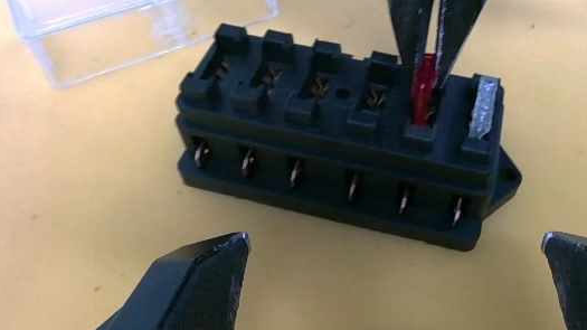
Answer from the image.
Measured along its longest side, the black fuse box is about 0.101 meters.
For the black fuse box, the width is 0.048 meters.
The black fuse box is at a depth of 0.117 meters.
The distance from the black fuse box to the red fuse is 0.026 meters.
